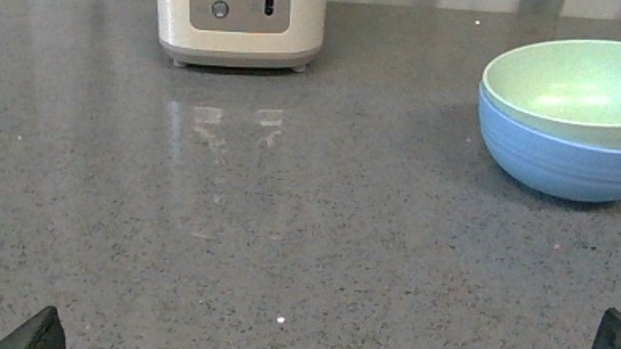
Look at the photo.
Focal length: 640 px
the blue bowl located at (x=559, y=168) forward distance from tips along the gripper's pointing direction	10.2 inches
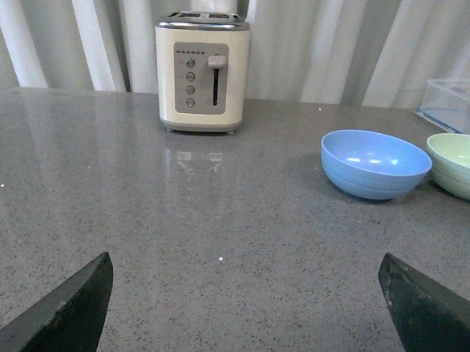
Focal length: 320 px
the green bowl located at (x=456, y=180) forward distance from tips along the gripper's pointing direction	11.4 inches
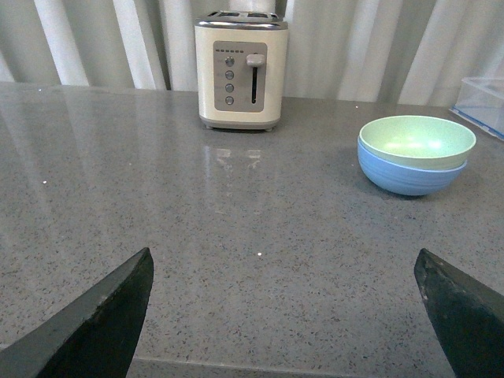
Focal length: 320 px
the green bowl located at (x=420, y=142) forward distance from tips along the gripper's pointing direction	14.0 inches
